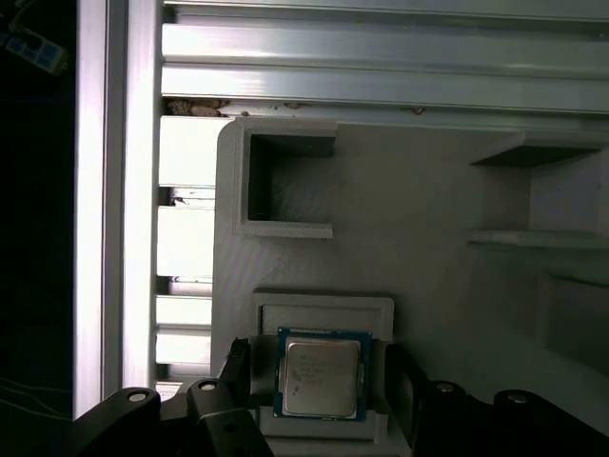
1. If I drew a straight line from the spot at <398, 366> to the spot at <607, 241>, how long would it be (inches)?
3.1
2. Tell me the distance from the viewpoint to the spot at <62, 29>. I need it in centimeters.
97.6
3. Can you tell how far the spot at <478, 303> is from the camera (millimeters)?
162
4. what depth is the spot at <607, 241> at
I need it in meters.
0.122
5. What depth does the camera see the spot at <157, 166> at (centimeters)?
16.8
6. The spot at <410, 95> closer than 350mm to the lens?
yep
